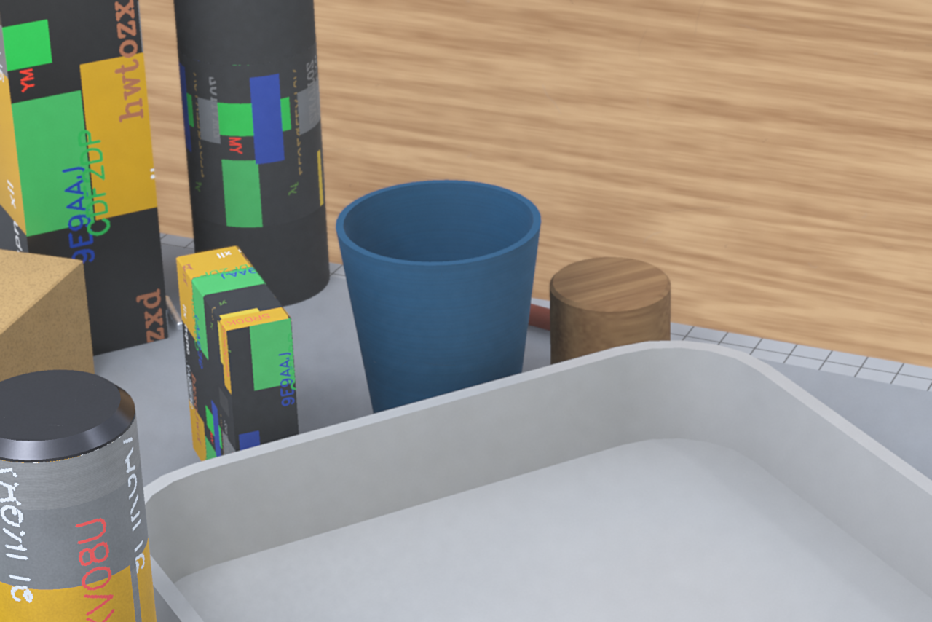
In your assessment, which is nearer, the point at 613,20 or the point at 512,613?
the point at 512,613

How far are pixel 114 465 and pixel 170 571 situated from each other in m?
0.163

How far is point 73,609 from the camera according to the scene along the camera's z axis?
0.765 m

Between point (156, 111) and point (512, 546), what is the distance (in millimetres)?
748

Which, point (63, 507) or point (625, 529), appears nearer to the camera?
point (63, 507)

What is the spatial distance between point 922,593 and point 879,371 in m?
0.174

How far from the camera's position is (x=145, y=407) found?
1039 mm

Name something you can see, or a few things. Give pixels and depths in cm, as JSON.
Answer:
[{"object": "cup", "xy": [438, 303], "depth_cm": 95.1}]

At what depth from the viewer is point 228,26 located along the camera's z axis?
1058 millimetres

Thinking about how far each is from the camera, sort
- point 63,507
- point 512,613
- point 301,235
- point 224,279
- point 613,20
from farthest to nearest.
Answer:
1. point 613,20
2. point 301,235
3. point 224,279
4. point 512,613
5. point 63,507

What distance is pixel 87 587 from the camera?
76.3 centimetres

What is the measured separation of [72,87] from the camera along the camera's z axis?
3.369 ft

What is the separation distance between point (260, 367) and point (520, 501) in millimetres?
114

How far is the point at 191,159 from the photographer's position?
110.1 cm

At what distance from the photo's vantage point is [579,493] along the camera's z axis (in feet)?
3.154

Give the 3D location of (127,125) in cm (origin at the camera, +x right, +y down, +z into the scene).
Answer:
(-14.0, -7.7, 104.5)

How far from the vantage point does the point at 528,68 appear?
1484 millimetres

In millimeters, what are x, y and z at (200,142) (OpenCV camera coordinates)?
(-114, -73, 1090)
